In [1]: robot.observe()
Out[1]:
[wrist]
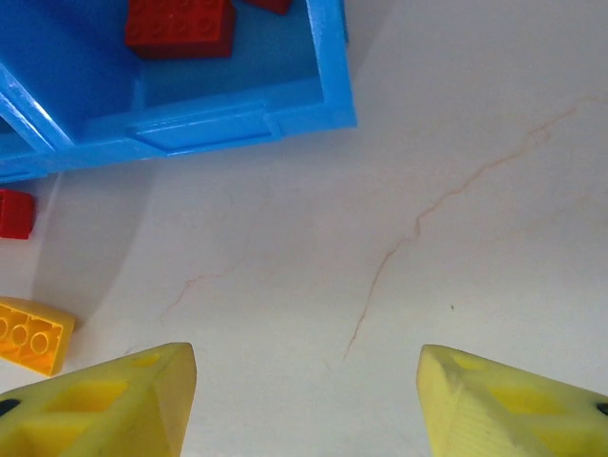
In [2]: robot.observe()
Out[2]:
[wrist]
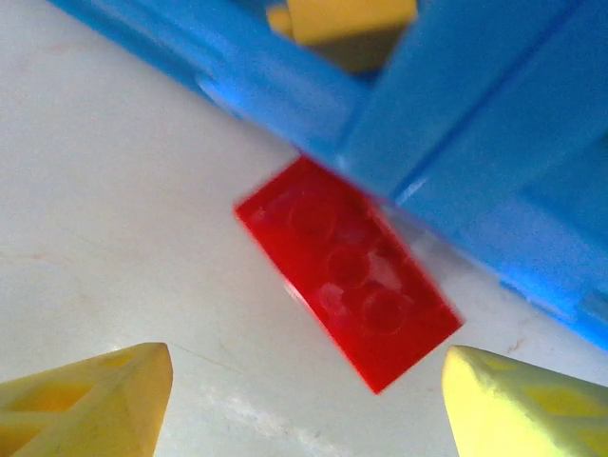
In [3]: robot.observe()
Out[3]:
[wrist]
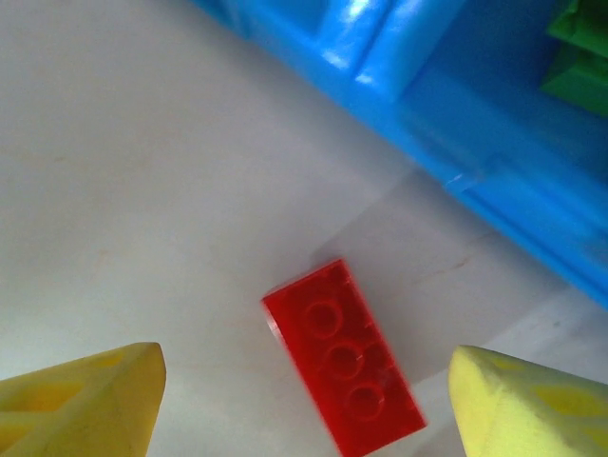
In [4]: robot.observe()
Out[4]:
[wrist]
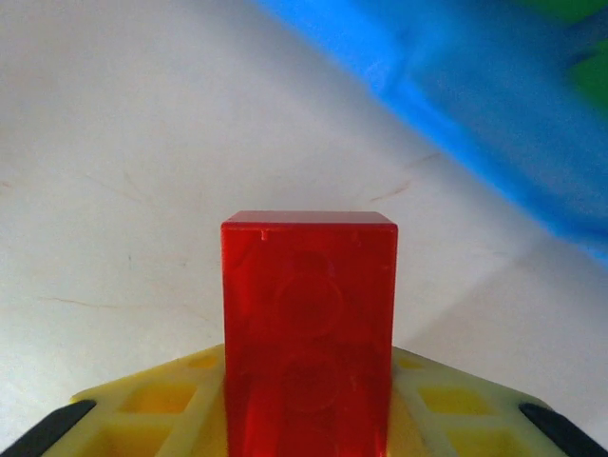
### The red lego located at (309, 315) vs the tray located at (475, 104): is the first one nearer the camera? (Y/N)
Y

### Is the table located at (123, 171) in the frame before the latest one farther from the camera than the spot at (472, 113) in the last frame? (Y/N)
Y

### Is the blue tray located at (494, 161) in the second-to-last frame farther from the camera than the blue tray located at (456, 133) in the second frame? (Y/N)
Y

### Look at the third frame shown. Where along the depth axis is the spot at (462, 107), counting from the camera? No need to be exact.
Roughly 4 inches

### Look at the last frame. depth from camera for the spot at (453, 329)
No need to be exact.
Roughly 5 inches

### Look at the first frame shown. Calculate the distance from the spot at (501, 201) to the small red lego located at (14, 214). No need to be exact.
Roughly 12 inches

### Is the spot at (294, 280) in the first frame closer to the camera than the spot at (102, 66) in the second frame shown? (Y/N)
N

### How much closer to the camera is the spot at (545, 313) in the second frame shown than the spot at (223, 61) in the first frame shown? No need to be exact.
5 inches

